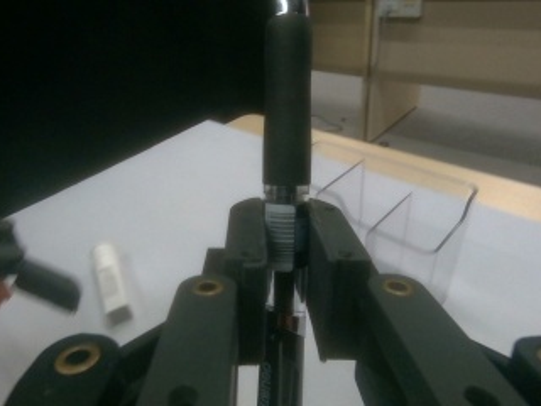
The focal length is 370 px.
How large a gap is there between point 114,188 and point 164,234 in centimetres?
14.1

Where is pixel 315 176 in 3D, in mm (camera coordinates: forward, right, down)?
(463, 55, -33)

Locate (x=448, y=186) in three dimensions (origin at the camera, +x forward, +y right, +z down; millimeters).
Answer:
(254, 120, -11)

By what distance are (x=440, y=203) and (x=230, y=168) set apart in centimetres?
29.6

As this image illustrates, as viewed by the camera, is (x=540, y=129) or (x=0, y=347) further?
(x=540, y=129)

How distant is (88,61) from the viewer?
1.001 metres

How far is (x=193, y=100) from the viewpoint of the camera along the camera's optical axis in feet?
4.373

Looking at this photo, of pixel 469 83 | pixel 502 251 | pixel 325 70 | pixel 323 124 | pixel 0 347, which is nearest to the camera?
pixel 0 347

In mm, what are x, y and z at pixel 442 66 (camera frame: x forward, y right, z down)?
(1532, 696, -555)

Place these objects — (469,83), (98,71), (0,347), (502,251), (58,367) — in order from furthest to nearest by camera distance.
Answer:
(469,83) → (98,71) → (502,251) → (0,347) → (58,367)

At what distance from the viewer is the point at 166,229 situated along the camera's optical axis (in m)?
0.401

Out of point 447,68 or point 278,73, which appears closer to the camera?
point 278,73

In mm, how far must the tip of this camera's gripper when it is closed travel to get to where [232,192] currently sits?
342

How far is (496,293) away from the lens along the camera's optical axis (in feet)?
0.978

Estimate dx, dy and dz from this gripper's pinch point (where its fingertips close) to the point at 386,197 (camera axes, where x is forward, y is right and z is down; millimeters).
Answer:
(181, 88, -11)

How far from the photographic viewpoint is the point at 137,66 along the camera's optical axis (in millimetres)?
1125

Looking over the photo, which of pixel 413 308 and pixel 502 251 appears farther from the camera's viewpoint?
pixel 502 251

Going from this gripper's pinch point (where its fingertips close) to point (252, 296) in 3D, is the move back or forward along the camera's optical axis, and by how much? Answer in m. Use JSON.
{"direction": "back", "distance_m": 0.039}

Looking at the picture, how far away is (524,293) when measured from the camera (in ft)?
0.969

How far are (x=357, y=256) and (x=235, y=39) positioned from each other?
1.479 m

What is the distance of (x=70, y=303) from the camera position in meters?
0.214

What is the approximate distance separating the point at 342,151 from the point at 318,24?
1448 mm

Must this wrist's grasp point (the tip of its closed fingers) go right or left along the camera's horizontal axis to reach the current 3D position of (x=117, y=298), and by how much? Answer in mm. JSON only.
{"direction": "left", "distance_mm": 130}

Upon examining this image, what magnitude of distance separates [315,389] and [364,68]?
1.696 meters

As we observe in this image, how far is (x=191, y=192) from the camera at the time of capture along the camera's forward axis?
1.503ft

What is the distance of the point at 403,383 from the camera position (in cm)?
5.4

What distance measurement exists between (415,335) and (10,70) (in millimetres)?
1077
